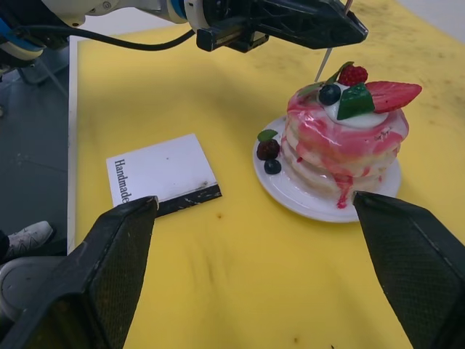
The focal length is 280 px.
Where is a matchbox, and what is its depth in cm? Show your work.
Position in the image: (162, 173)
Edges: (111, 194), (209, 165)
Size in the image = √((209 − 111)² + (194 − 165)²) = 102 px
Physical size ≈ 8.5 cm
Depth = focal length × physical size ÷ size in the image = 280 × 8.5 ÷ 102 = 23.3 cm
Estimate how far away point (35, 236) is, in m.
1.008
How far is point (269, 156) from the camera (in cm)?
24.0
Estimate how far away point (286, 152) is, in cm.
22.4
